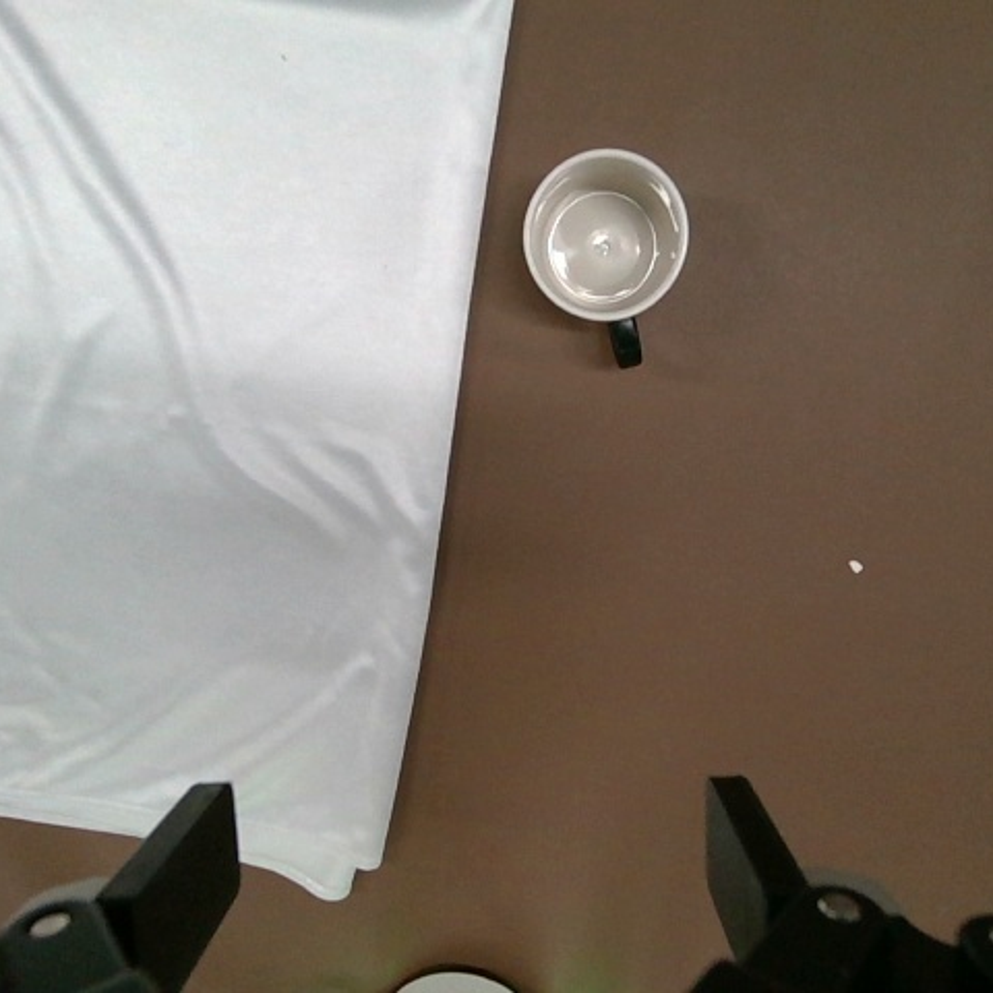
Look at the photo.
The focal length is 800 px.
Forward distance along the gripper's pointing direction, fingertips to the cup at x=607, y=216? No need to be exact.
Close to 39 cm.

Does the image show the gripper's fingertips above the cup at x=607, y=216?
No.

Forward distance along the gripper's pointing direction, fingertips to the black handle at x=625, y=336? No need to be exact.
Close to 39 cm.

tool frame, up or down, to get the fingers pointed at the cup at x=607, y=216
To aim directly at the cup at x=607, y=216, the end effector must shift, in its own frame, up.

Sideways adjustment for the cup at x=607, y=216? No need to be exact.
From here, 7 cm to the right.

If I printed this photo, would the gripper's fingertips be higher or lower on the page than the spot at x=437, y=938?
In the photo, the gripper's fingertips appear higher than the spot at x=437, y=938.

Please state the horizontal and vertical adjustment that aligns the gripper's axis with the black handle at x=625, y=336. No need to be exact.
Move 8 cm to the right and 12 cm up.

